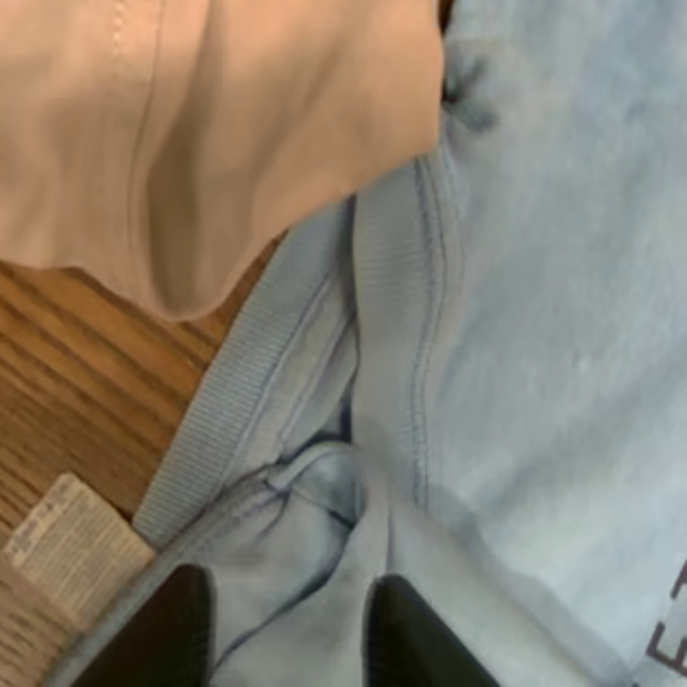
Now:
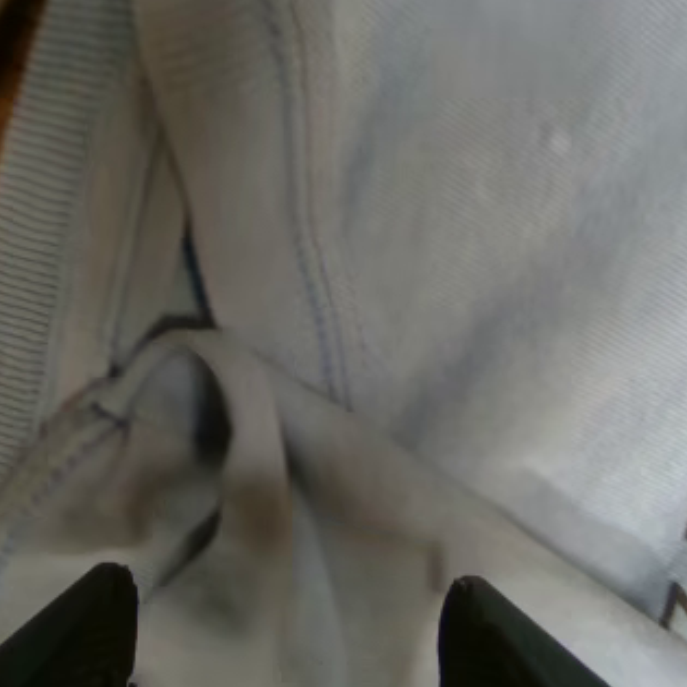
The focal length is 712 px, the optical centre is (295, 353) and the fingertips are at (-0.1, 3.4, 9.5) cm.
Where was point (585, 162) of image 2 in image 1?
[600, 380]
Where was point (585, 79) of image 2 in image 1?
[604, 330]
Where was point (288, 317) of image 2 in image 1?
[398, 446]
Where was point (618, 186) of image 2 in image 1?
[619, 398]
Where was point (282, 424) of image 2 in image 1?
[382, 516]
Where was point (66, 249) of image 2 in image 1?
[271, 379]
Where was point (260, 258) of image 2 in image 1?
[389, 405]
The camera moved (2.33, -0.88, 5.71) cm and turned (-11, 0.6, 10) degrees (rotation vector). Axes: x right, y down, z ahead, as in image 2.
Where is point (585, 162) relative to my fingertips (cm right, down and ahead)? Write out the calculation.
Same point in image 1: (600, 380)
Lens distortion: small
Corrected for the turn = (600, 380) rotated by (11, -0.6, -10) degrees = (585, 189)
Shift in y = 189 - 162 = 27 px
Pixels from centre = 189 - 353 = -164 px
Depth = (focal length * move down - pixels from centre * move ahead) / shift = (712 * (-0.88) - (-164) * 5.71) / 27 = (-626.56 - (-936.44)) / 27 = 309.88 / 27 = 11.5 cm
Right of the camera = (x - centre x) * depth / focal length = (585 - 295) * 11.5 / 712 = 4.7 cm
Down from the camera = (y - centre y) * depth / focal length = (162 - 353) * 11.5 / 712 = -3.1 cm
Offset = (right, down, depth) - fingertips = (4.7, -3.1, 11.5) - (-0.1, 3.4, 9.5) = (4.8, -6.5, 2.0) cm
If I closed now, would that point be between the fingertips? no
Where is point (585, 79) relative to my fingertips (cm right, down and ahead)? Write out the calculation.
Same point in image 1: (604, 330)
Lens distortion: small
Corrected for the turn = (604, 330) rotated by (11, -0.6, -10) degrees = (584, 137)
Shift in y = 137 - 79 = 58 px
Pixels from centre = 137 - 353 = -216 px
Depth = (focal length * move down - pixels from centre * move ahead) / shift = (712 * (-0.88) - (-216) * 5.71) / 58 = (-626.56 - (-1233.36)) / 58 = 606.8 / 58 = 10.5 cm
Right of the camera = (x - centre x) * depth / focal length = (585 - 295) * 10.5 / 712 = 4.3 cm
Down from the camera = (y - centre y) * depth / focal length = (79 - 353) * 10.5 / 712 = -4.0 cm
Offset = (right, down, depth) - fingertips = (4.3, -4.0, 10.5) - (-0.1, 3.4, 9.5) = (4.4, -7.4, 1.0) cm
If I closed now, would that point be between the fingertips? no
